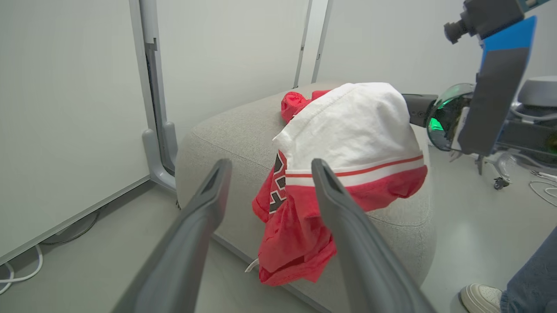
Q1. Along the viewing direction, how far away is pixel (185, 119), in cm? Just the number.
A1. 77.8

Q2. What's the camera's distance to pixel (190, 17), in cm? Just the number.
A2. 64.9

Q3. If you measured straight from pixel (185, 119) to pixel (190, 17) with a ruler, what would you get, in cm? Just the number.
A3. 33.5

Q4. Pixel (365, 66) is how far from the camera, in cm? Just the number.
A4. 127.0

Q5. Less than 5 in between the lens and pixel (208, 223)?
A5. Yes.

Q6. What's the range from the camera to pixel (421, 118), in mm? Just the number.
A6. 224

